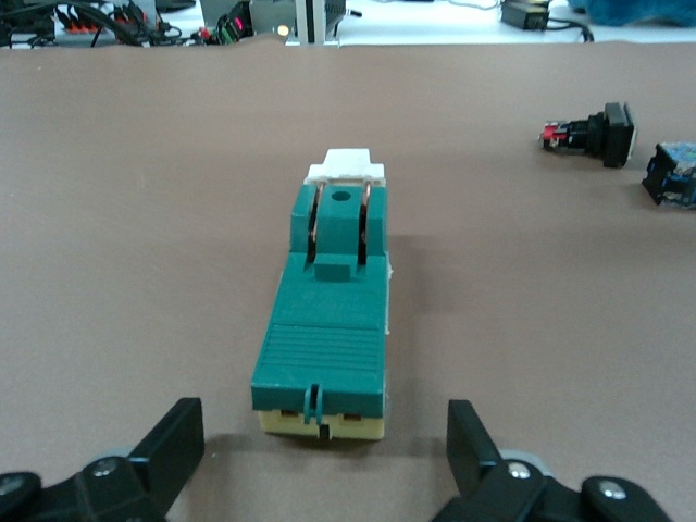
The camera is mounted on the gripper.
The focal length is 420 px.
1. Report the depth value at point (488, 95). A rough figure will do.
45cm
2. How far is point (342, 398) to point (488, 95)? A rough figure will do.
41cm
3. Give me the range from the camera to point (660, 269). A rough figure will do.
22cm
4. Find the distance between point (164, 103) and the camera. A rough figure will do.
43cm
5. camera to point (517, 71) distance pls
A rough figure will do.
52cm
